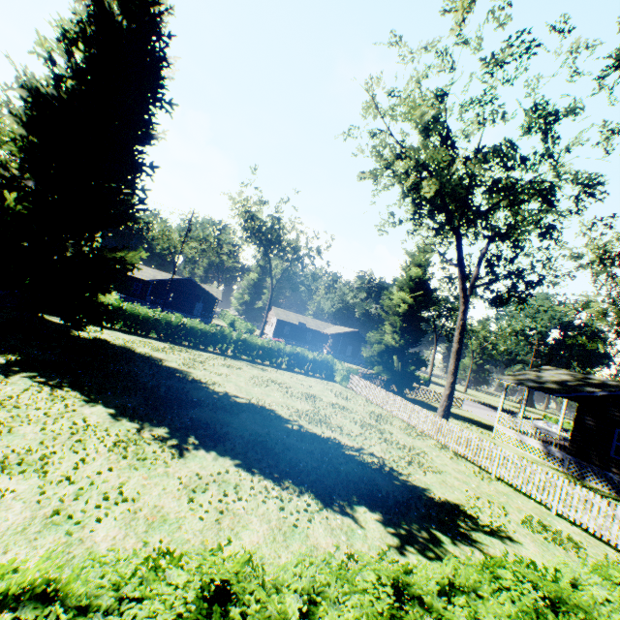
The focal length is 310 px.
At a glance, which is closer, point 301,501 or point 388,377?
point 301,501

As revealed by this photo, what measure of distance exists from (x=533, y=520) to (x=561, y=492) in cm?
217

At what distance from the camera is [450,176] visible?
19.4m

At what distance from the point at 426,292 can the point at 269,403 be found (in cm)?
2302

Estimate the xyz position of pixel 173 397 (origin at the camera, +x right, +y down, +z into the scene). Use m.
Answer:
(-5.37, 3.46, 12.23)

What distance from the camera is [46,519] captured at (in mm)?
4922

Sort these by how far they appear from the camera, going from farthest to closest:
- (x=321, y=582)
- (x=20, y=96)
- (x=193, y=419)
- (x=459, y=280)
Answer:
(x=459, y=280) → (x=20, y=96) → (x=193, y=419) → (x=321, y=582)

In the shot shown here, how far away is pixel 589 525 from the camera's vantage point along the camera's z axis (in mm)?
10547

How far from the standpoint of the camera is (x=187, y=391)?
1319 centimetres

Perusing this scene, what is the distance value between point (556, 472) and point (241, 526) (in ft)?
69.5

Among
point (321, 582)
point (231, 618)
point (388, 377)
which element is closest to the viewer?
point (231, 618)

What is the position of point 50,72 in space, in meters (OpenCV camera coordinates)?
(-12.09, -11.09, 14.46)

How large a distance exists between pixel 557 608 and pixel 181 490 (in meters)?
6.46

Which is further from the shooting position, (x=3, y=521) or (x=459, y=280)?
(x=459, y=280)

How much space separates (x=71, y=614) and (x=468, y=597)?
3.96m

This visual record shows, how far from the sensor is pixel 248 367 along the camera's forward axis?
23641 mm

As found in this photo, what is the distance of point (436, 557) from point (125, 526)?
6415mm

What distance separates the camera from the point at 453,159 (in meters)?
17.1

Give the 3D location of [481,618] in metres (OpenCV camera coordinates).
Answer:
(1.78, 3.19, 3.21)

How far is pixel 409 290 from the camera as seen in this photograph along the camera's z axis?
32812 mm

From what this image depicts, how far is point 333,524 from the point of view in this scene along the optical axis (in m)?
6.99

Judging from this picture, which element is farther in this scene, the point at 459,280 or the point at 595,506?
the point at 459,280

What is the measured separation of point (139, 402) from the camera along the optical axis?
10.7 m
